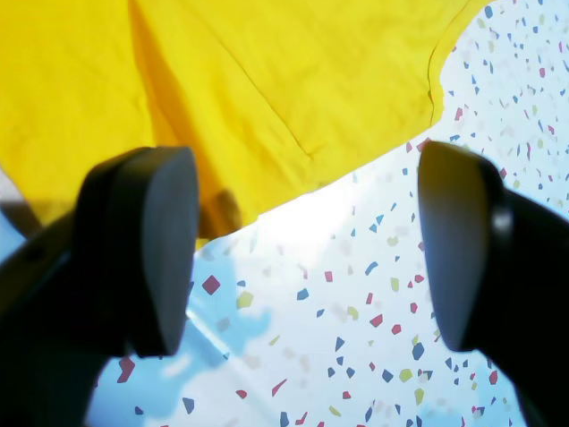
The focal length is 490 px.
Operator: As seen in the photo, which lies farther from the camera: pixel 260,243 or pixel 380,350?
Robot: pixel 380,350
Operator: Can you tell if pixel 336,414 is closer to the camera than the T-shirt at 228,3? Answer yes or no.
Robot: No
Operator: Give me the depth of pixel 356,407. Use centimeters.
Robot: 37.2
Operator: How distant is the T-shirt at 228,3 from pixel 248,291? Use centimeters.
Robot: 18.3
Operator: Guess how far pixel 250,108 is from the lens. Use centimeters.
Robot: 31.2
